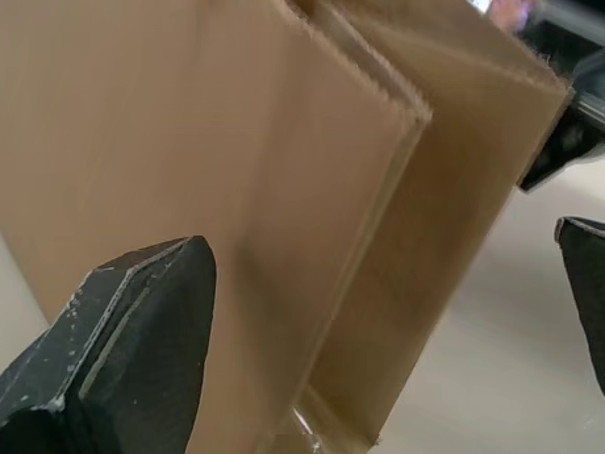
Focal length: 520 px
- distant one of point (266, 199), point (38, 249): Point (38, 249).
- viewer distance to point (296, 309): 9.4cm.
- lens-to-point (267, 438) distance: 10.4cm.
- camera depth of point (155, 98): 11.9cm.
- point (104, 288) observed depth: 7.0cm.
